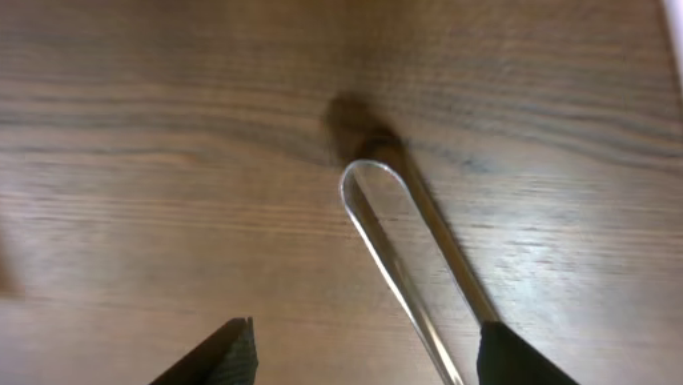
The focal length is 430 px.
Input: What distance is the spot at <377, 45> from the camera at?
Output: 129 mm.
Input: Work out which of the spot at <534, 119> and the spot at <626, 364> is closer to the camera.
Output: The spot at <534, 119>.
Input: Check whether the distance from the camera to the spot at <617, 197> is below 80 mm.
Output: No.
